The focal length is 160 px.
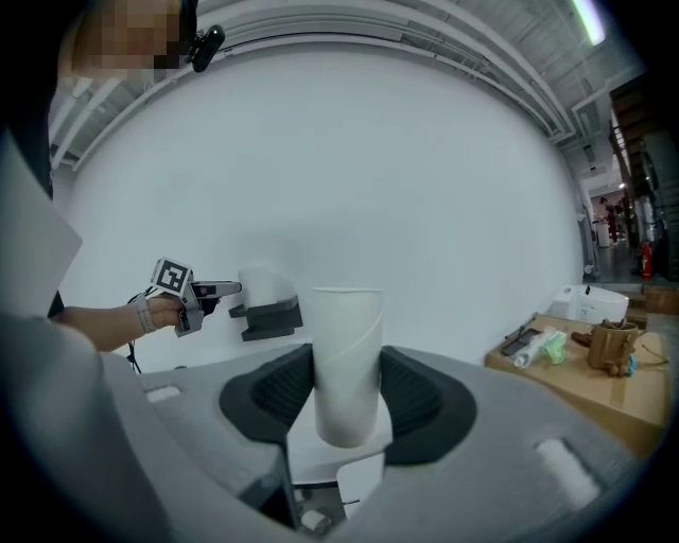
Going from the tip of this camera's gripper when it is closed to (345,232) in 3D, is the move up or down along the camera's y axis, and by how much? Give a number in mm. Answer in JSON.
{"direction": "up", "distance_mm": 161}

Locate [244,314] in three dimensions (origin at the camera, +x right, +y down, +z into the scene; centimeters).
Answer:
(-24.1, 11.6, 35.6)

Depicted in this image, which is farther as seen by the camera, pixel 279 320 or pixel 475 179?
pixel 475 179

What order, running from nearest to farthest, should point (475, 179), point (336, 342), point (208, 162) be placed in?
point (336, 342) < point (208, 162) < point (475, 179)

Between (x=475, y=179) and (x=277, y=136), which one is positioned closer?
(x=277, y=136)

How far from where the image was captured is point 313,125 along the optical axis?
1.555ft

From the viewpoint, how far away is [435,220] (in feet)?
1.703

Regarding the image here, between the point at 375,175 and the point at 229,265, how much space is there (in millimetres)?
559

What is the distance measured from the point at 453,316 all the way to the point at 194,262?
3.088 feet

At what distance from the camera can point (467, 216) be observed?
21.17 inches

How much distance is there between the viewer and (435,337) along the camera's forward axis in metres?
0.511

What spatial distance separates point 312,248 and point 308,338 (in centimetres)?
27.8

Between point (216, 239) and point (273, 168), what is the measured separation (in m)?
0.296

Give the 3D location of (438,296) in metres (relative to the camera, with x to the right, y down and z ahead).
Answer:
(0.348, 0.101, 0.515)

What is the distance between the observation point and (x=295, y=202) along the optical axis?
18.37 inches

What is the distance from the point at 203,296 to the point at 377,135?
756 mm

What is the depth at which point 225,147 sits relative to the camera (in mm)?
437

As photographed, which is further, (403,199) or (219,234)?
(403,199)

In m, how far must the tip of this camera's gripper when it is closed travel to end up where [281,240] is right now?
0.417

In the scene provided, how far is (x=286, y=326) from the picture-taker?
44.9 cm

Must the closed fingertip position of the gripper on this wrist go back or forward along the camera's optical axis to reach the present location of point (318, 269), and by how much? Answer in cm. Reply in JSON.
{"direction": "forward", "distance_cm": 36.6}

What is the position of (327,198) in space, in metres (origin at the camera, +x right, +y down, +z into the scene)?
(-0.043, -0.217, 0.478)

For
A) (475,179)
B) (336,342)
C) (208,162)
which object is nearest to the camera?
(336,342)

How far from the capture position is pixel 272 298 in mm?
456

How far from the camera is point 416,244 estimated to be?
0.509m

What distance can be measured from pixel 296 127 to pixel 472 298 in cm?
94.7

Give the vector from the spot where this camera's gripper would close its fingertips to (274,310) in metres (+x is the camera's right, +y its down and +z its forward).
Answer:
(-0.154, 0.049, 0.256)
